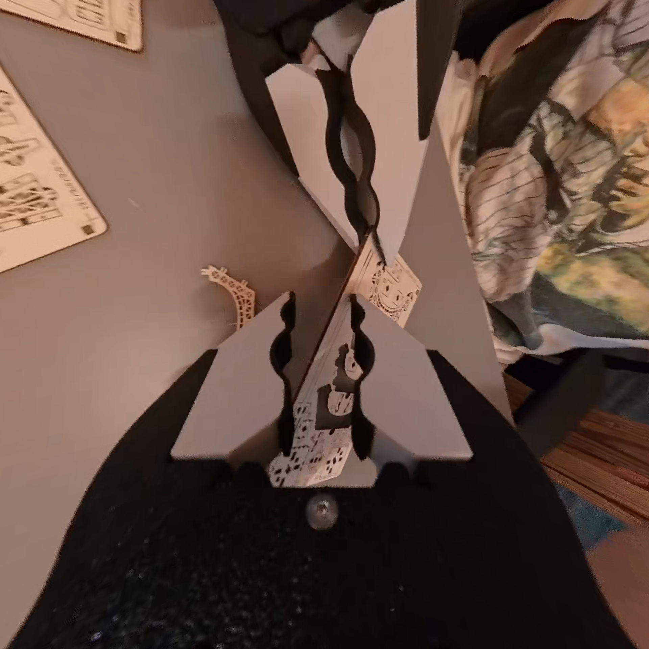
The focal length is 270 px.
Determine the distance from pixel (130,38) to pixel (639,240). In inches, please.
approx 13.5 inches
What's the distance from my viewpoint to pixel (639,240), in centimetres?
Close to 20.2 centimetres.
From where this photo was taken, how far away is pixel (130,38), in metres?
It's about 0.130 metres away.
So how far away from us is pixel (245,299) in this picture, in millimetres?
168 millimetres or so.
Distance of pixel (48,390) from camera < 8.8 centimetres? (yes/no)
no
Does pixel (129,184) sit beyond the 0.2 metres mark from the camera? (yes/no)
no
